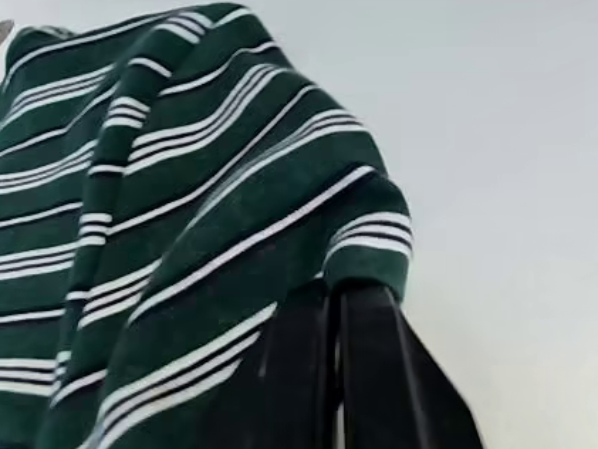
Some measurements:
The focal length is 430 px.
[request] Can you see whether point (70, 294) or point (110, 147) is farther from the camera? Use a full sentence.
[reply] Out of point (70, 294) and point (110, 147), the one further from the camera is point (110, 147).
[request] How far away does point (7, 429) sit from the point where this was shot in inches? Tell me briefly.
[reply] The scene depth at point (7, 429) is 5.1 inches.
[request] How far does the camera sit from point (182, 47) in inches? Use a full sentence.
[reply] Relative to the camera, point (182, 47) sits at a depth of 7.7 inches.
